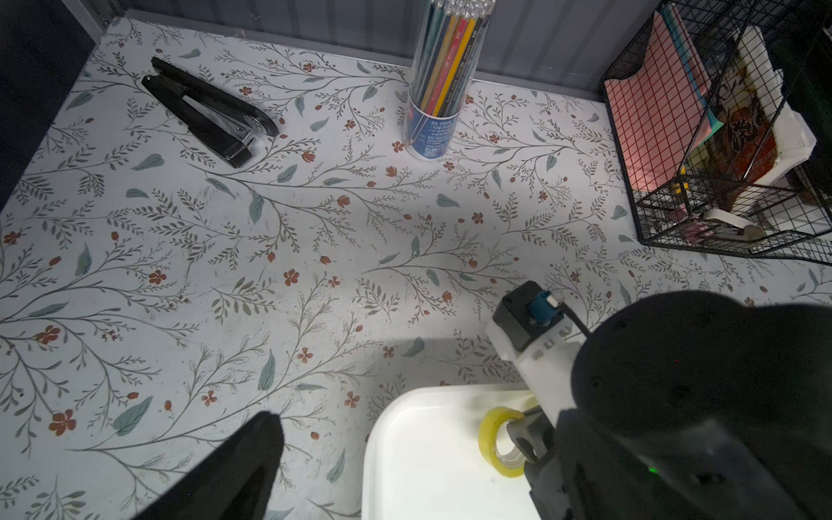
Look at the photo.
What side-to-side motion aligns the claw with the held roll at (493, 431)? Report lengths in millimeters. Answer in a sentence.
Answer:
The TCP must translate sideways to align with the held roll at (493, 431), by 65 mm to the right.
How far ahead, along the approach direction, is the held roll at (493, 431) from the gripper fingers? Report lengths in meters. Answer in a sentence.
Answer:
Only counting the approach direction, the held roll at (493, 431) is forward of the fingertip plane by 0.094 m.
